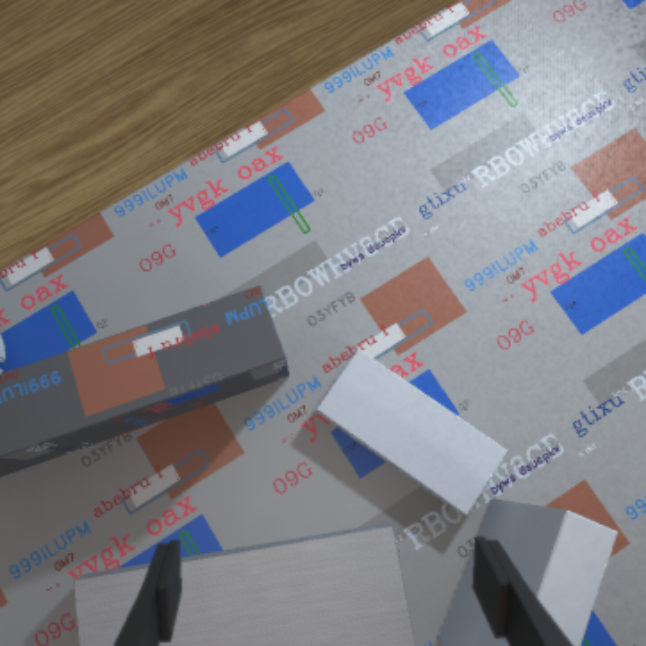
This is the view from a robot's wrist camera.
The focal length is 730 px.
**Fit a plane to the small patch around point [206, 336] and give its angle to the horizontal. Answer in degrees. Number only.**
0

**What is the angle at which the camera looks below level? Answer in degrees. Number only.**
79

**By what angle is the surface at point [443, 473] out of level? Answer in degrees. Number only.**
0

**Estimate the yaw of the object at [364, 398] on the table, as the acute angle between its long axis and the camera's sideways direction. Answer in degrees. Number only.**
35

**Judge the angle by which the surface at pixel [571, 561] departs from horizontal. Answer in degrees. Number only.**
0

